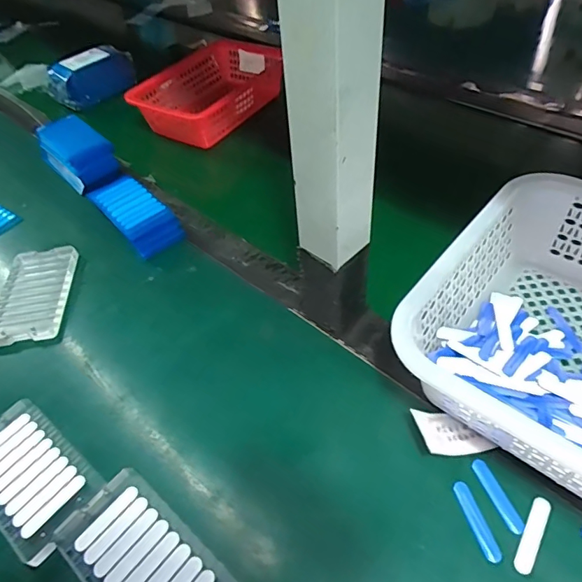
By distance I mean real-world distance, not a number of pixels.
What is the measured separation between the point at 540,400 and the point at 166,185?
1.668 ft

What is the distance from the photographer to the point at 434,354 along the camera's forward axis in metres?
0.376

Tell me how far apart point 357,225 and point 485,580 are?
0.809ft

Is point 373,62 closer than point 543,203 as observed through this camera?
Yes

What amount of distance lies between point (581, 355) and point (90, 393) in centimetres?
42.0

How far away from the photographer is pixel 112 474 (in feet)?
1.162

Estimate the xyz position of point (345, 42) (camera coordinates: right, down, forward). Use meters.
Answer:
(0.027, -0.125, 0.234)

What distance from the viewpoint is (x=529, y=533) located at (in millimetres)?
307

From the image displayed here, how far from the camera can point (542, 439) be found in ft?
1.081

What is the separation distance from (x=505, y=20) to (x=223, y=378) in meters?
1.327

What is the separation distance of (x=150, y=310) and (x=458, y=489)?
31.9 centimetres

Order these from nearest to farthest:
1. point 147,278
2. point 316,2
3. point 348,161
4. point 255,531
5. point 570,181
1. point 316,2
2. point 348,161
3. point 255,531
4. point 570,181
5. point 147,278

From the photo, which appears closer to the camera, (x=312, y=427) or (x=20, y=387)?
(x=312, y=427)

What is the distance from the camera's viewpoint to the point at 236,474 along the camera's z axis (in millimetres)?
357

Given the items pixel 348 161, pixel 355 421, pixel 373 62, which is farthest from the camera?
pixel 355 421

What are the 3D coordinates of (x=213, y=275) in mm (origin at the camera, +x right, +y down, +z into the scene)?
(-81, -16, 490)

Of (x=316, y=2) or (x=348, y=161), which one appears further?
(x=348, y=161)

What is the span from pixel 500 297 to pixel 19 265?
19.97 inches

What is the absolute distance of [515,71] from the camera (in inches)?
52.27

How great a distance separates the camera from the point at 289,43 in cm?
25.6

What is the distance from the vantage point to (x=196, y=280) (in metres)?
0.487

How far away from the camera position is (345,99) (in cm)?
25.6

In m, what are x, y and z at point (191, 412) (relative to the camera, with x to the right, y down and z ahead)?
(-0.085, 0.103, 0.395)
